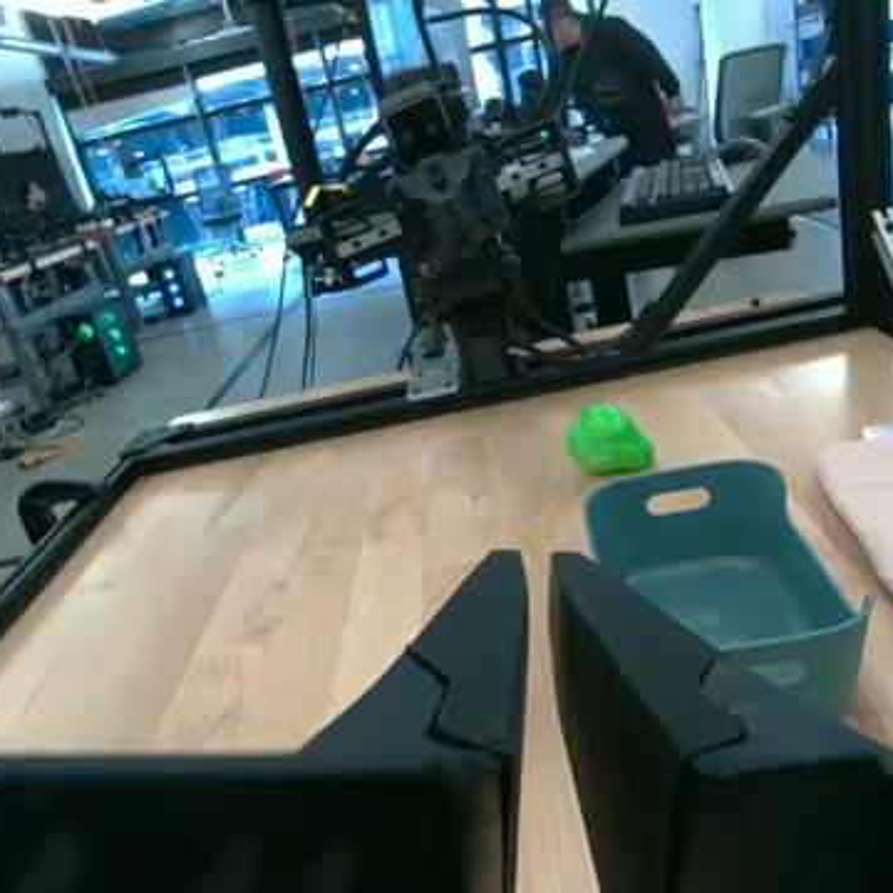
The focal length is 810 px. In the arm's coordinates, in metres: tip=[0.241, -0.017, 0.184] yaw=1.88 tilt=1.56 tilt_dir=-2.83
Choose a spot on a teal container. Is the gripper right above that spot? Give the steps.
Teal container: at (718, 559)
Going straight down, the gripper lands: below the image
Error right in the image ≈ 0.092 m
Error up in the image ≈ 0.295 m
Image right, in the arm's axes = (cos(yaw), sin(yaw)) = (cos(1.88), sin(1.88)) = (-0.304, 0.953)
Image up, in the arm's axes = (-sin(yaw), cos(yaw)) = (-0.953, -0.304)
Move = error right · image right + error up · image up = 0.092 · (-0.304, 0.953) + 0.295 · (-0.953, -0.304) = (-0.309, -0.002) m
New position = tip + move = (0.241, -0.017) + (-0.309, -0.002) = (-0.068, -0.019) m
Length of the move = √((-0.309)² + (-0.002)²) = 0.309 m
Lined up (within 0.02 m)? 0.309 ≥ 0.02, so no
